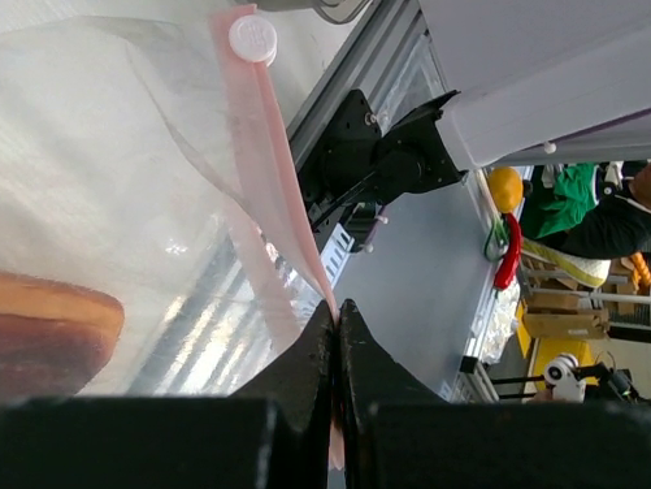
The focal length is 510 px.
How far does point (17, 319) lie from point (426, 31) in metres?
0.620

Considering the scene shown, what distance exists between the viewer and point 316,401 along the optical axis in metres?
0.078

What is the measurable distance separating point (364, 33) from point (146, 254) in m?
0.386

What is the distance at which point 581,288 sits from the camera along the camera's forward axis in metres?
4.101

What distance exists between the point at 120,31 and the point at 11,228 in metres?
0.148

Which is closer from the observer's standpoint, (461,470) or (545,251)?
(461,470)

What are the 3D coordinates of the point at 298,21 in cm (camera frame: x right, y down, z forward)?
(-2.6, -21.4, 48.9)

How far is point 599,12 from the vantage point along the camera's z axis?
0.594 m

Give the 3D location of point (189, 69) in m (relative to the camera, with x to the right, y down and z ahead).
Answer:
(-0.103, -0.133, 0.389)

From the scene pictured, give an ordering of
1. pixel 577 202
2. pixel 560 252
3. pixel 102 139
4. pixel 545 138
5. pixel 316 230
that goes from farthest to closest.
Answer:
1. pixel 560 252
2. pixel 577 202
3. pixel 316 230
4. pixel 545 138
5. pixel 102 139

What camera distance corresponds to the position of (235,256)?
433 millimetres

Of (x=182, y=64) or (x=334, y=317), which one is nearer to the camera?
(x=334, y=317)

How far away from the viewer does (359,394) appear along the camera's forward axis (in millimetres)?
80

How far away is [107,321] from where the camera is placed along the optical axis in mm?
336

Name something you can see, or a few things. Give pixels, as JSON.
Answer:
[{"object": "zipper", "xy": [272, 180]}]

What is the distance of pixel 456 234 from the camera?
80.8cm

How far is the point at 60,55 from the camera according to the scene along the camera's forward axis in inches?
12.36

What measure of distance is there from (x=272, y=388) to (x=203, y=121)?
34.8 cm
